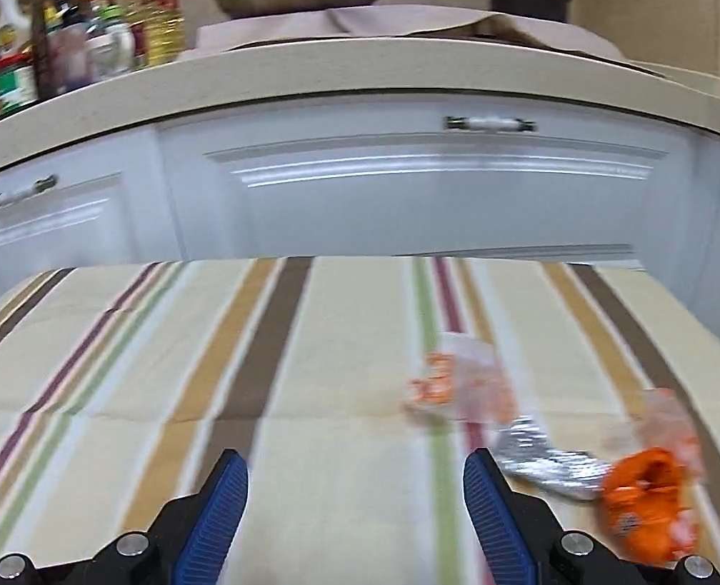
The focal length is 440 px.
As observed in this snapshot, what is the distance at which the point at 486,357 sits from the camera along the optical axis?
0.747 ft

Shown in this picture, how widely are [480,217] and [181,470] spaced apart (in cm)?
48.3

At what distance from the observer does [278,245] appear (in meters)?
0.554

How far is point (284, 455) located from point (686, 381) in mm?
283

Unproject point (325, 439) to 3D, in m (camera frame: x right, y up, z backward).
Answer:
(-0.019, -0.081, -0.233)

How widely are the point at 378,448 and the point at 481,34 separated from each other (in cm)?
52.6

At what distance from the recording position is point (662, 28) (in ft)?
2.133

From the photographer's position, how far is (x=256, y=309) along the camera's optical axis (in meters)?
0.360

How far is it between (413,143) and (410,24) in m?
0.167

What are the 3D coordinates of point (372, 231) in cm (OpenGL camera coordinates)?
(1.6, 7.9, -55.9)

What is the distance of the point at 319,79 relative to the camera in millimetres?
442

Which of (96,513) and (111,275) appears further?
(111,275)

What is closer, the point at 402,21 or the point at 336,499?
the point at 336,499

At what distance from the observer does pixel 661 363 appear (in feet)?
0.891

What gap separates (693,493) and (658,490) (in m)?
0.058

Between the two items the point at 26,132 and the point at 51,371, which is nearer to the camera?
the point at 51,371

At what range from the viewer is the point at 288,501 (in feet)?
0.645

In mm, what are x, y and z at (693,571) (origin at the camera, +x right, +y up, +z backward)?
(64, -50, -52)

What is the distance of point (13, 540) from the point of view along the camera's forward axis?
0.159 m

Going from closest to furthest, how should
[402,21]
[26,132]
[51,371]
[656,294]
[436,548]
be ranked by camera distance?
[436,548]
[51,371]
[656,294]
[26,132]
[402,21]

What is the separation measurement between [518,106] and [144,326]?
0.486m

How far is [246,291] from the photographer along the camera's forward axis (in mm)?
388

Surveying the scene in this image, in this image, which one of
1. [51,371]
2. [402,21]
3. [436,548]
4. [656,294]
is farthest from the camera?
[402,21]
